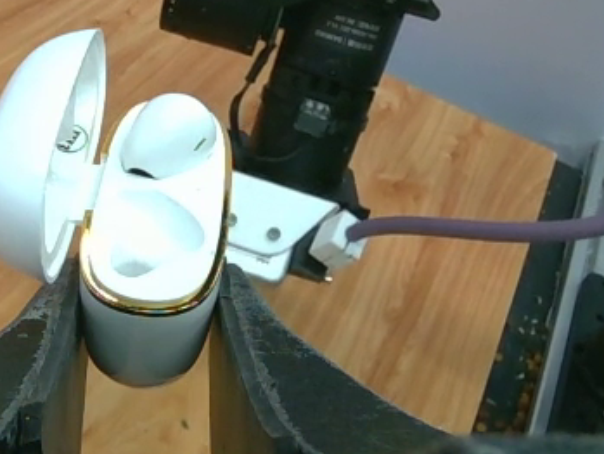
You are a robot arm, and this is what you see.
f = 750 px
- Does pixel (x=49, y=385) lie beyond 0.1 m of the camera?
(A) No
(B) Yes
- A
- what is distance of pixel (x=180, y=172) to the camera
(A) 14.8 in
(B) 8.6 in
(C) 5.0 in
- C
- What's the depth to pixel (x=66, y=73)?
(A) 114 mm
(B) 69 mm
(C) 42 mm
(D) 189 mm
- A
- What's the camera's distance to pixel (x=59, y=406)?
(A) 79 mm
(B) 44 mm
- A
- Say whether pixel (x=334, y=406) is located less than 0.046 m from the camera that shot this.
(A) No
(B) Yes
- A
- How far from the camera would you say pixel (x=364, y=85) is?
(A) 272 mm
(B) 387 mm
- B
